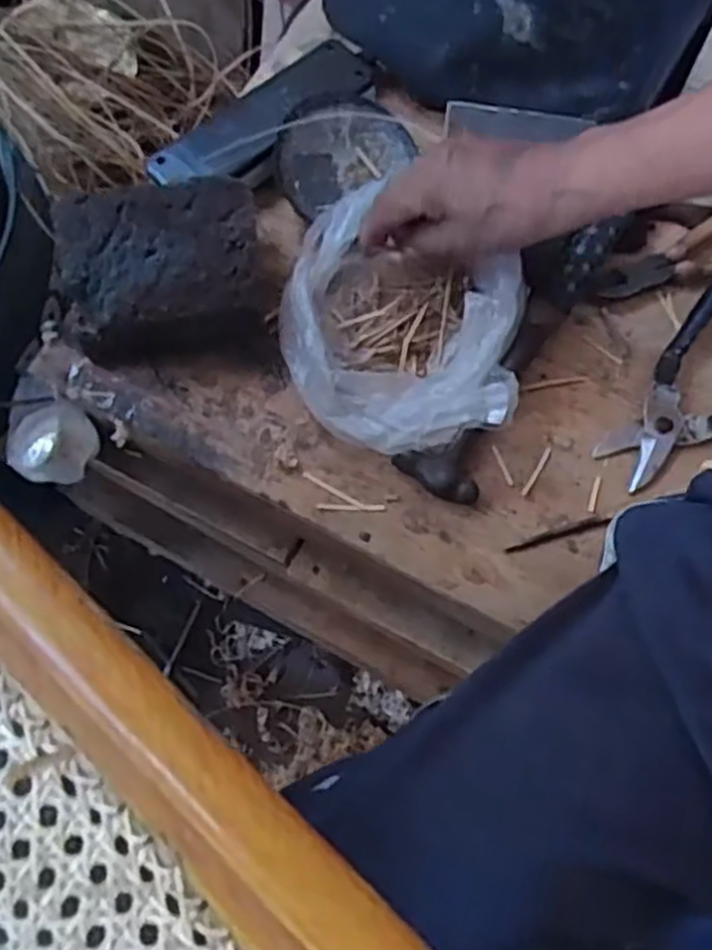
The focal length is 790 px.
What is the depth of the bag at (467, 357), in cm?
48.4
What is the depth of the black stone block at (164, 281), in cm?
49.2
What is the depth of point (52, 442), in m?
0.490
